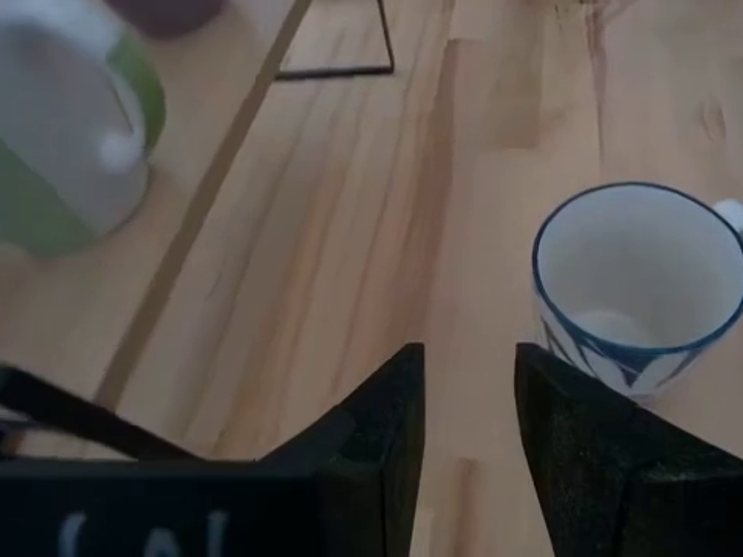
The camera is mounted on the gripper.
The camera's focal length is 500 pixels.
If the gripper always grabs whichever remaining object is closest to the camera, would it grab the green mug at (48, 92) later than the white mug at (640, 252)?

No.

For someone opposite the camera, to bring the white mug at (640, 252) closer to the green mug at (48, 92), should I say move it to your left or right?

Right.

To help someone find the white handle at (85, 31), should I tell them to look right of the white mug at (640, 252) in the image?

No.

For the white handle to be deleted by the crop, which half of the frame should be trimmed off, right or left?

Left.

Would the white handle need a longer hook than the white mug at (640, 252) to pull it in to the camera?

No.

